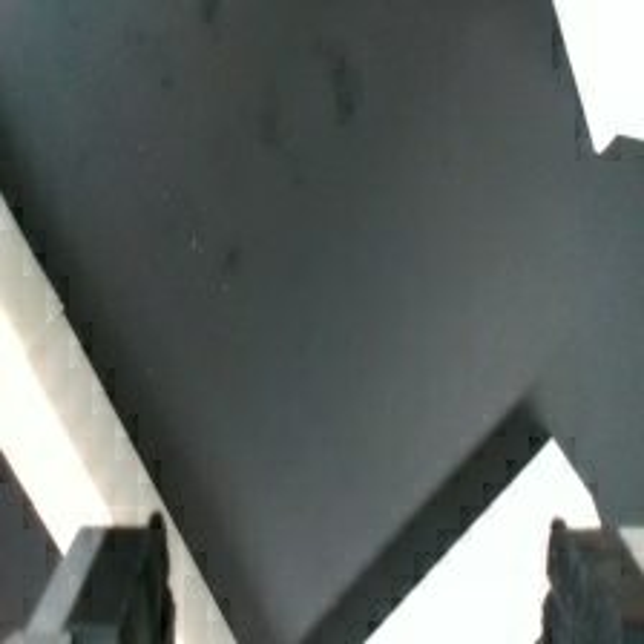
### Which one is more in the foreground, pixel 18,84 or pixel 24,573?
Pixel 18,84

### What's the depth of pixel 550,352 in this frame? No need to be exact.
201 millimeters

### How far into the scene is pixel 300,579, counting from the camera? No need to be exact.
213 millimeters

### Estimate the distance from the camera to pixel 438,116. No need to be exact.
181 millimeters

### Give me the depth of pixel 366,360. No need to be exact.
197 millimeters

### What's the camera's distance to pixel 64,245? No need to be exact.
182 millimeters

### How far apart are pixel 18,84 and pixel 24,573 in real space, point to point? No need to be exact.
120 millimeters

